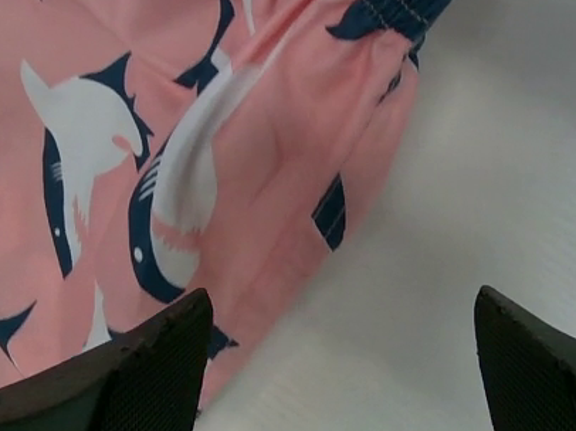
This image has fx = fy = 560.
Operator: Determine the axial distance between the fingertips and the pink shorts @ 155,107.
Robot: 11.7 centimetres
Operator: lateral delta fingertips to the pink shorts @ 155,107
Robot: 8.3 centimetres left
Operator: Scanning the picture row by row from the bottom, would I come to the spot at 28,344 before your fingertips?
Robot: yes
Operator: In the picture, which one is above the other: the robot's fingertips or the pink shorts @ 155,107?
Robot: the pink shorts @ 155,107
